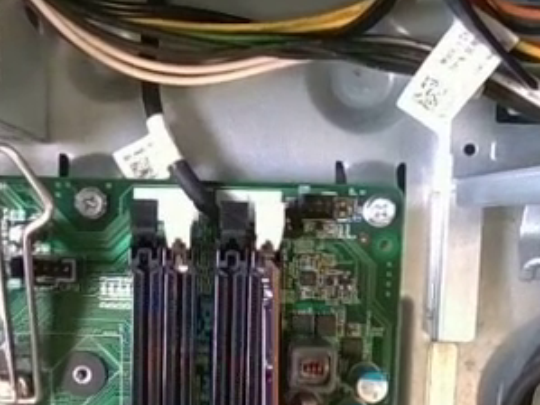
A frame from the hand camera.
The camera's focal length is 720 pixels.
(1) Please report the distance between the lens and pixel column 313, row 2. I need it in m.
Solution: 0.192
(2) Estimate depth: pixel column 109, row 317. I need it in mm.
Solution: 176
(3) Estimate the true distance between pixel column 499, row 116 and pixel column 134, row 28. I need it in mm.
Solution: 94
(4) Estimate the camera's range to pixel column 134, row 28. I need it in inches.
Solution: 6.8
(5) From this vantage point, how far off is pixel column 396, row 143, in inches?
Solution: 7.6
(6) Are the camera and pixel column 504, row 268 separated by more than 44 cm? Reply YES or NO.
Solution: NO.
